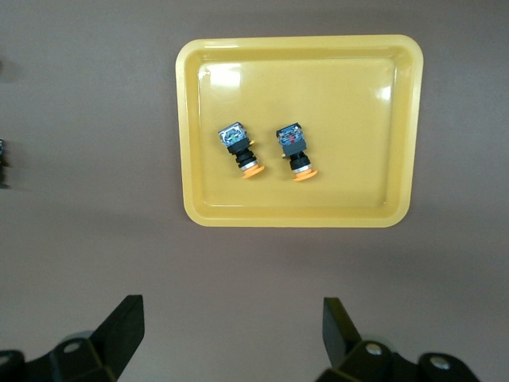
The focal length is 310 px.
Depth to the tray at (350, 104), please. 446 mm
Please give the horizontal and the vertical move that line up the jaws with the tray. 150 mm right, then 153 mm up
